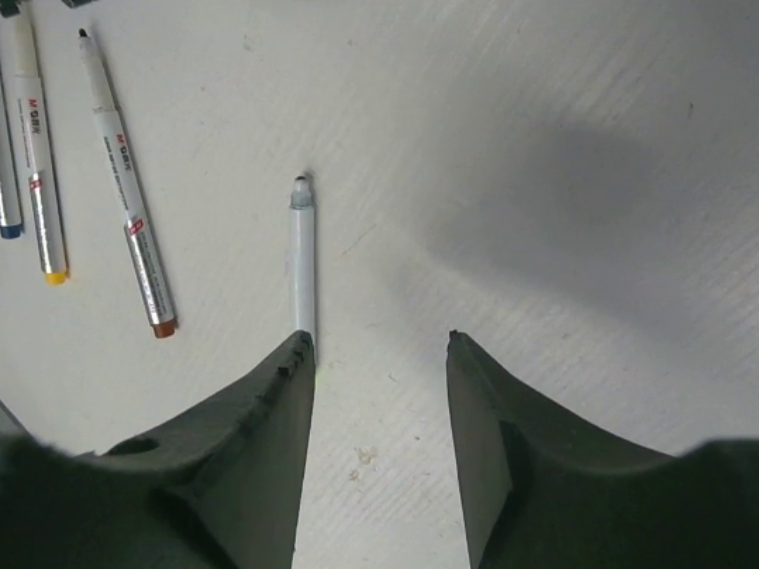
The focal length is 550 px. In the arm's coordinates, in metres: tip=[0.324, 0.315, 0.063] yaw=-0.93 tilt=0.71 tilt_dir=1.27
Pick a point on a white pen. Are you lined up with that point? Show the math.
White pen: pixel (33, 111)
Going straight down, the gripper lands at: (439, 293)
Offset right in the picture ~ -0.195 m
Offset up in the picture ~ 0.057 m
Picture right, in the arm's axes = (cos(yaw), sin(yaw)) = (cos(-0.93), sin(-0.93)) = (0.598, -0.802)
Picture up, in the arm's axes = (-sin(yaw), cos(yaw)) = (0.802, 0.598)
Move = offset right * picture right + offset up * picture up = -0.195 * (0.598, -0.802) + 0.057 * (0.802, 0.598) = (-0.071, 0.190) m
Target = tip + move = (0.324, 0.315) + (-0.071, 0.190) = (0.253, 0.505) m
Length of the move = sqrt((-0.071)**2 + 0.190**2) = 0.203 m
Lined up (within 0.02 m)? 0.203 >= 0.02, so no
